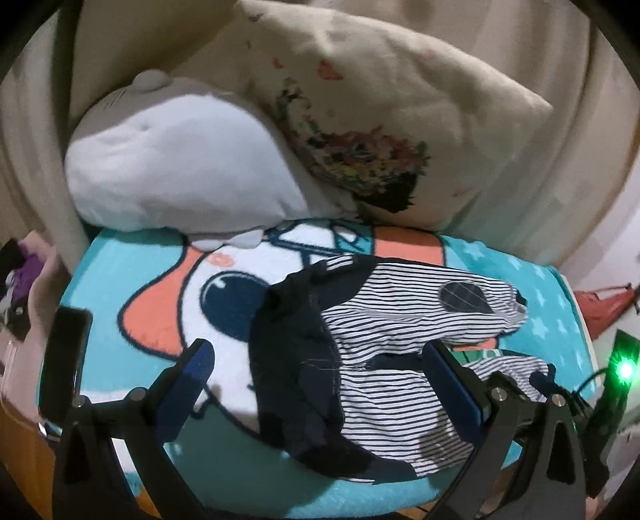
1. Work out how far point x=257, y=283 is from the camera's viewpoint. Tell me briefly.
Close to 0.287m.
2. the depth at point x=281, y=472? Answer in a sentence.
Point x=281, y=472 sits about 0.165m away.
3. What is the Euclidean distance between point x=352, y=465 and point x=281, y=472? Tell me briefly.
roughly 0.065m
